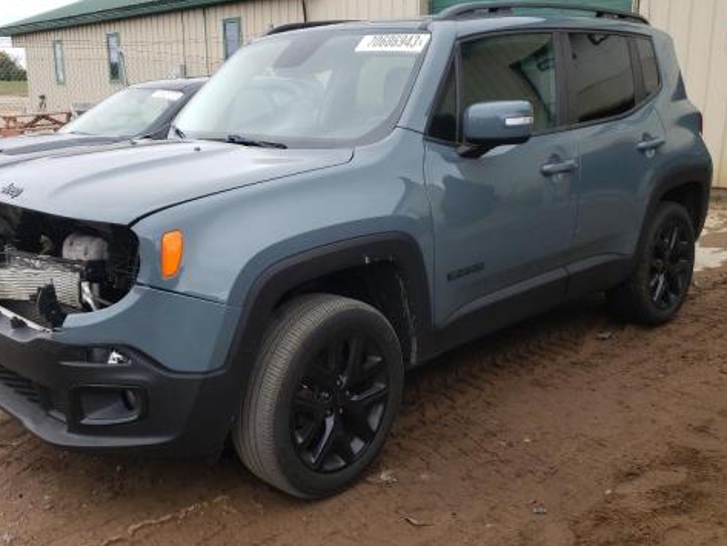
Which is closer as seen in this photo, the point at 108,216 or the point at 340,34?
the point at 108,216

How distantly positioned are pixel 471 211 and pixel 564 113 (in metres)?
0.98

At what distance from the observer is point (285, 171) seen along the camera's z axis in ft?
9.40

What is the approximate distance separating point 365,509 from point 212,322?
997mm

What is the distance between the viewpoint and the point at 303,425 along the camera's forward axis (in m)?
2.88

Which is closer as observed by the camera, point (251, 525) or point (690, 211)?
point (251, 525)

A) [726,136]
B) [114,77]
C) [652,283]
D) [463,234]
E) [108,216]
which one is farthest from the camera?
[114,77]

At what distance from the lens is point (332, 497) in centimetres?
300

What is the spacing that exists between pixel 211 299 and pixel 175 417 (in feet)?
1.34

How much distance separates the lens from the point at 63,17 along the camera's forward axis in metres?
22.6

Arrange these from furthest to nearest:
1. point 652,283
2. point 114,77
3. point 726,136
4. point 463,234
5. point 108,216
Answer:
point 114,77, point 726,136, point 652,283, point 463,234, point 108,216

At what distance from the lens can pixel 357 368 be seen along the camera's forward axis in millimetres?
2990

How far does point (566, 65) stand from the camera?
158 inches

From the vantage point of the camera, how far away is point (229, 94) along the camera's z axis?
13.1 feet

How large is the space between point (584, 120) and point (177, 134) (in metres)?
2.07

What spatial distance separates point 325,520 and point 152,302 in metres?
1.06

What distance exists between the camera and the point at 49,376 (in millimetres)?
2550

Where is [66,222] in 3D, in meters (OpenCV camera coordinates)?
(-1.08, -0.18, 2.79)

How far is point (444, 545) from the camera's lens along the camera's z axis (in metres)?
2.74

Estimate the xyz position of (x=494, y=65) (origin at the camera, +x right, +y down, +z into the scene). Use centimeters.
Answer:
(60, -96, 366)

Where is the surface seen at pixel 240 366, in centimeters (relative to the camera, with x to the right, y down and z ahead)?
(-41, 31, 258)

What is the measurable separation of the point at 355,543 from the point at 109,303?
121cm

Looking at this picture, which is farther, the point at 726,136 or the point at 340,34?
the point at 726,136
